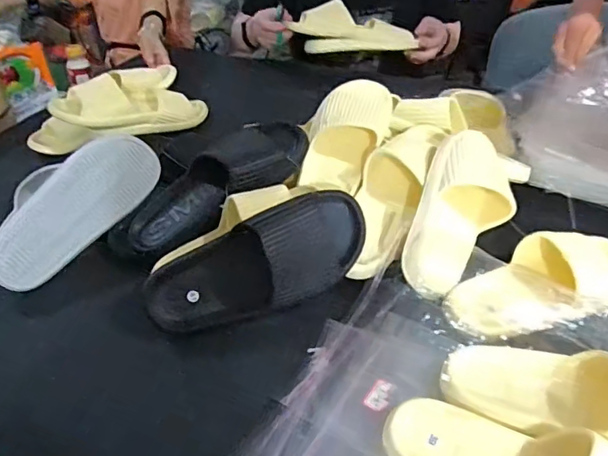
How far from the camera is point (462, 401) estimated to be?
48.9 centimetres

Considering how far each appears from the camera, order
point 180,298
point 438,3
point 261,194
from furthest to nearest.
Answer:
point 438,3 > point 261,194 > point 180,298

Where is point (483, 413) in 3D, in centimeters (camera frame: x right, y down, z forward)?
(16.7, 17.5, 48.0)

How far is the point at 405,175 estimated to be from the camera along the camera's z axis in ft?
2.286

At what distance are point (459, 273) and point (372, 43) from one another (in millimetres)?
633

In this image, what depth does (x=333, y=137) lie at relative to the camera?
0.708 meters

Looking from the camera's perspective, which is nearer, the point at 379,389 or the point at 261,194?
the point at 379,389

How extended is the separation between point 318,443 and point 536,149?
1.773 ft

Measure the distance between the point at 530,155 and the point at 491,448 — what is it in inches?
18.20

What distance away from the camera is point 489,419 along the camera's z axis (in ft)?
1.561

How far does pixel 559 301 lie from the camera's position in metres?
0.566

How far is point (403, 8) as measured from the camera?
1307 millimetres

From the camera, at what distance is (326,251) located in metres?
0.576

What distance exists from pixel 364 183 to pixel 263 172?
5.33 inches

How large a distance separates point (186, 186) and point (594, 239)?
51.5cm

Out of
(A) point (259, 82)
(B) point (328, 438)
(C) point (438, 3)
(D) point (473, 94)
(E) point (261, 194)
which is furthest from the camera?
(C) point (438, 3)

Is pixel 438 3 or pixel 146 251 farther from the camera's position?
pixel 438 3

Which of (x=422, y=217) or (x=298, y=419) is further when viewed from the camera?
(x=422, y=217)

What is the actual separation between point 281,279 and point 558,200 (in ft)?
1.370

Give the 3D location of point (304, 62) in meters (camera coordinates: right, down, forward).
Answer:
(-0.004, -0.397, 1.256)

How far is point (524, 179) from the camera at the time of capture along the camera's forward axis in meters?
0.748

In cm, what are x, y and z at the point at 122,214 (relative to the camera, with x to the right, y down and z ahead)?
(-27.2, -2.0, 73.0)

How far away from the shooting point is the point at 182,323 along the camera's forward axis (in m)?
0.580
